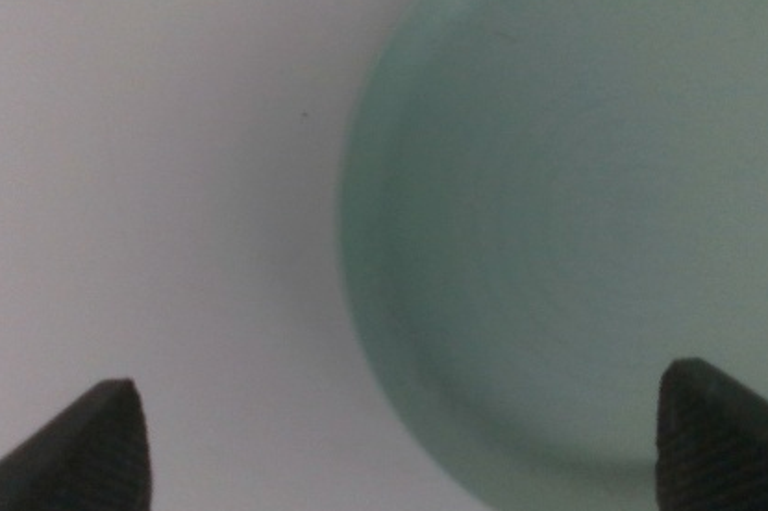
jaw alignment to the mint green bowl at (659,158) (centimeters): right 7.7 and up 0.2
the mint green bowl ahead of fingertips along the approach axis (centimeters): 13.4
